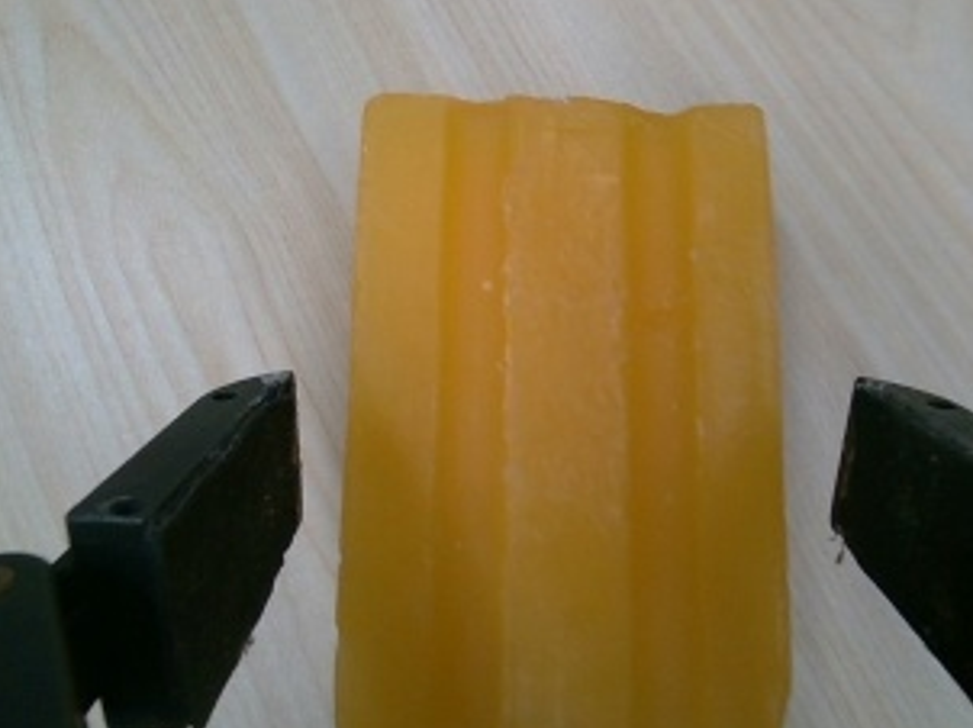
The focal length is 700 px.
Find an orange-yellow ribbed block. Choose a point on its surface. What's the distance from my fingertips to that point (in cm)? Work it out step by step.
Where the fingertips would meet: pixel (553, 397), depth ≈ 11.2 cm
Orange-yellow ribbed block: pixel (562, 587), depth ≈ 10.8 cm
Forward = object depth - fingertip depth = 10.8 - 11.2 = -0.4 cm
Right of the fingertips ≈ 0.1 cm
Down from the fingertips ≈ 2.9 cm
Total distance = sqrt(forward^2 + right^2 + down^2) = sqrt((-0.4)^2 + 0.1^2 + 2.9^2) = 2.9 cm
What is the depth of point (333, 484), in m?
0.141
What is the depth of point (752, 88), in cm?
15.5
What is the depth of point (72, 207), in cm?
14.6
